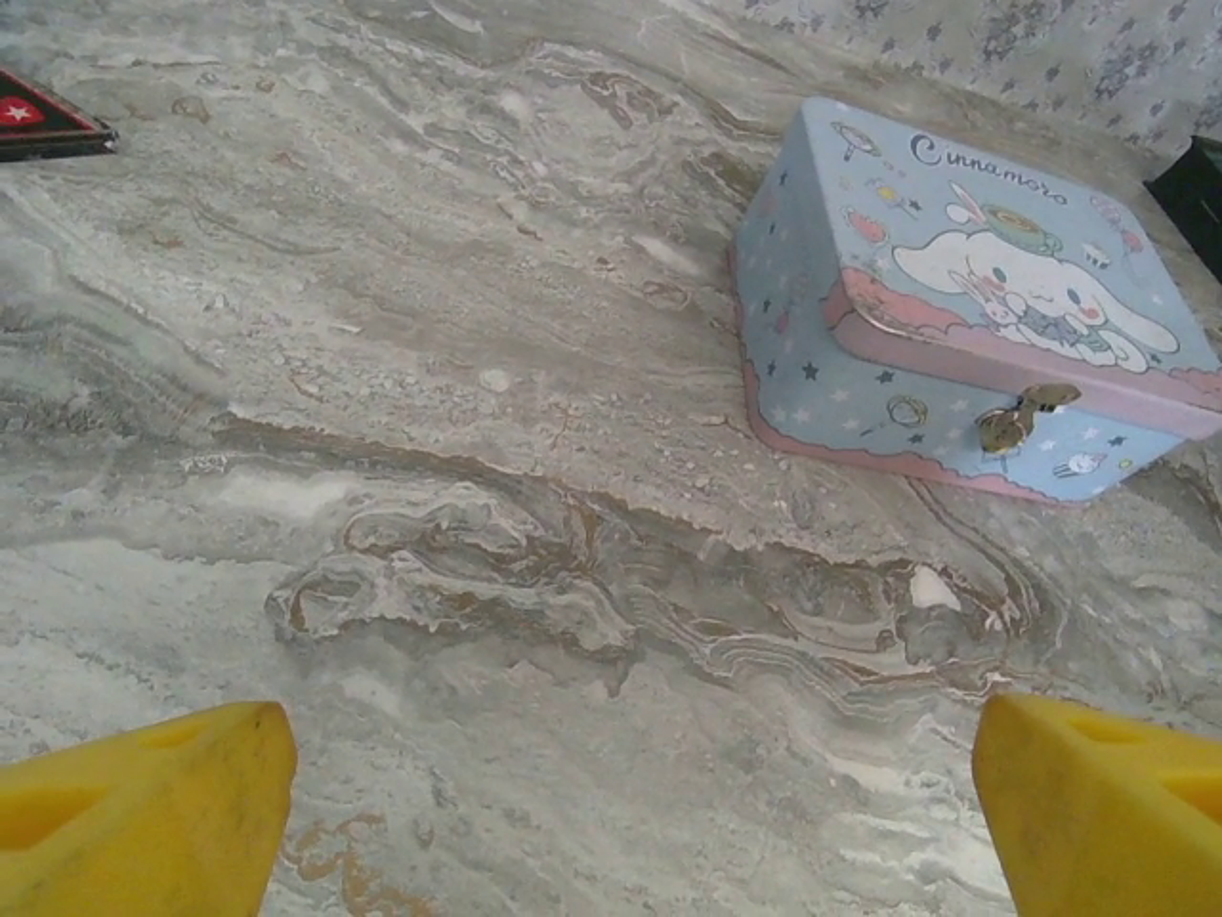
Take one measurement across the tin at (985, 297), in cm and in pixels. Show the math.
Physical size ≈ 14.3 cm
Edge pixels: (941, 479), (1019, 164)
Size in pixels = √((1019 − 941)² + (479 − 164)²) = 325 px
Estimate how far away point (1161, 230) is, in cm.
53.1
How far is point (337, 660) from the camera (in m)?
0.201
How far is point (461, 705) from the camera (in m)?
0.205
